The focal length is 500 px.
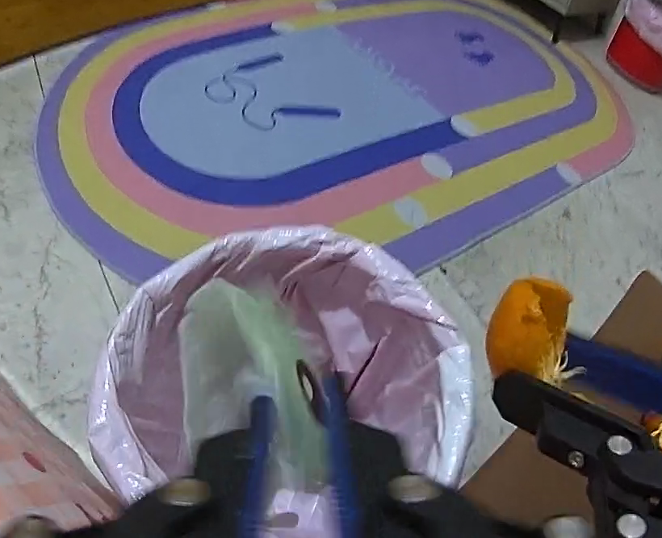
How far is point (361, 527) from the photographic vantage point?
0.078m

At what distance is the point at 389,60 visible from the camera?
3.559 ft

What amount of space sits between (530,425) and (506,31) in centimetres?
146.8

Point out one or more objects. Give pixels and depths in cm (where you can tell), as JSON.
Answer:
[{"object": "pink plastic bag", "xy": [291, 298], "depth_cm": 44.0}, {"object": "pale green paper wrapper", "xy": [274, 347]}]

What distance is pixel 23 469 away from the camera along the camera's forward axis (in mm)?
182

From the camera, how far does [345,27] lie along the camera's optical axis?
115.5 centimetres

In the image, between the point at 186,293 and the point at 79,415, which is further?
the point at 79,415

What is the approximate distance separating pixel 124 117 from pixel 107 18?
39.0 cm

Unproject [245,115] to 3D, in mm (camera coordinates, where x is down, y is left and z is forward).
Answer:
(-291, 160, 902)

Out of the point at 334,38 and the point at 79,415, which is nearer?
the point at 79,415

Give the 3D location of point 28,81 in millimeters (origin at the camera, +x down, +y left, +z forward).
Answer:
(-427, 669, 909)

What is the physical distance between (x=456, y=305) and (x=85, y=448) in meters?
0.547

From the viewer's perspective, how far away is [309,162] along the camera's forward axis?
847 mm

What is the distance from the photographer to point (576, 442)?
0.114 m

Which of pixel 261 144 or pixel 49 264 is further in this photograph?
pixel 261 144

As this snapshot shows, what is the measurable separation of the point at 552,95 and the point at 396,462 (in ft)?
4.154

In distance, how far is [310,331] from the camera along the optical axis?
0.462 metres

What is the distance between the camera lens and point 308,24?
3.738 feet
